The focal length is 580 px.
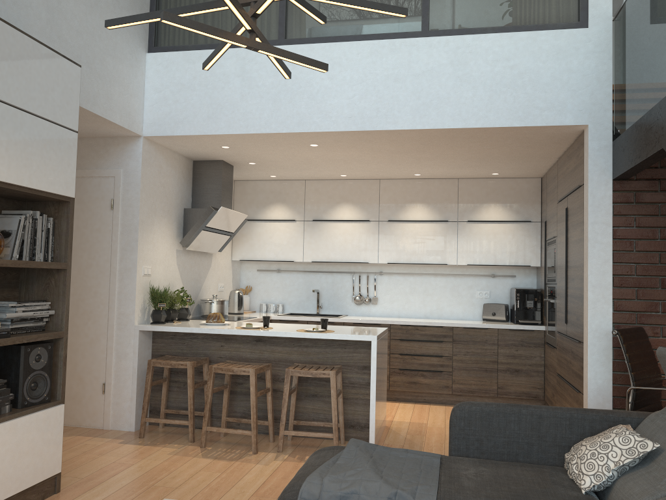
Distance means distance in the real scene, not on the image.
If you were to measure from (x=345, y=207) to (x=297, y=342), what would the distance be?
7.50 ft

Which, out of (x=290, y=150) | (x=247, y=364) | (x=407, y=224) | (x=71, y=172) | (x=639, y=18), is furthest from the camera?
(x=407, y=224)

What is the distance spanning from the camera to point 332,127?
4452 millimetres

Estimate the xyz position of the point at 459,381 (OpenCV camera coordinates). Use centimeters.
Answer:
(130, 134, 592)

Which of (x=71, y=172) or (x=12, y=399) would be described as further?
(x=71, y=172)

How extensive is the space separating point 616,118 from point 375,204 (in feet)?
9.30

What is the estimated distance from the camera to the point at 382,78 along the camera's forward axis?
4.40m

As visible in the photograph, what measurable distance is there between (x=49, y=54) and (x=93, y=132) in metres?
1.59

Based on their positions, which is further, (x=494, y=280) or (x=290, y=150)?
(x=494, y=280)

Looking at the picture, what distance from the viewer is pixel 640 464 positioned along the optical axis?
2414 millimetres

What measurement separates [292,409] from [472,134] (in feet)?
8.35

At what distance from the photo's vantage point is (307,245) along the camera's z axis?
6.58 metres

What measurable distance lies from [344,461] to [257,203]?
14.8 ft

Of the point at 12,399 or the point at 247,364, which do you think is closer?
the point at 12,399

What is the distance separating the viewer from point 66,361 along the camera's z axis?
3345mm

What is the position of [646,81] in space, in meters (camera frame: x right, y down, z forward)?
(1.90, -1.02, 3.50)

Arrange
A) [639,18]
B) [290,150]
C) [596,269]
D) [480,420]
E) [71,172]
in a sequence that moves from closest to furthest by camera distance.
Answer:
[480,420] < [71,172] < [639,18] < [596,269] < [290,150]

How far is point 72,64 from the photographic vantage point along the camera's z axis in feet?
10.9

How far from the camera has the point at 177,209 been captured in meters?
5.40

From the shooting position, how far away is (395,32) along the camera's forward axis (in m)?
4.42

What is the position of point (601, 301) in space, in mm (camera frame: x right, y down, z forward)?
(1862, 354, 4004)

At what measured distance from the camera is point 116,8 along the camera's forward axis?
4361 mm

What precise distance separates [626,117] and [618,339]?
1.49 metres
